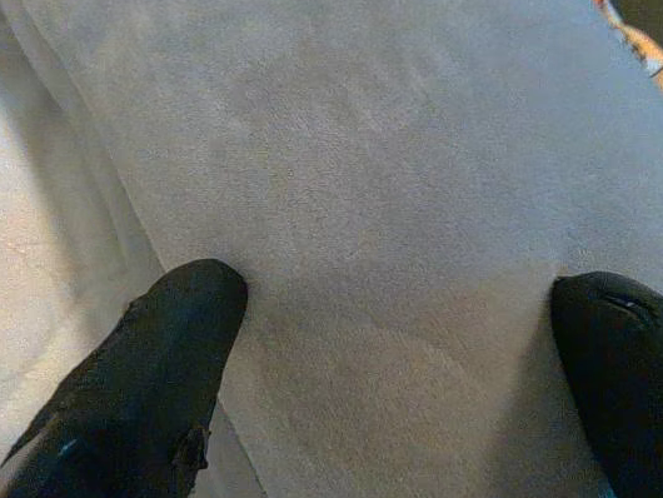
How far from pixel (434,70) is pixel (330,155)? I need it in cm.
3.4

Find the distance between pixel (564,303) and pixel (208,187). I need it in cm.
7.5

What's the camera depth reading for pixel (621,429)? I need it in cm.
7.3

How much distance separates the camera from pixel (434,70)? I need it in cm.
11.8

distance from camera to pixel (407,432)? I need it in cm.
9.0

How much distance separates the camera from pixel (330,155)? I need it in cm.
10.9

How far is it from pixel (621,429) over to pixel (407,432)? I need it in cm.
3.4

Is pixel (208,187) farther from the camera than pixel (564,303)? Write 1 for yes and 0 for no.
1

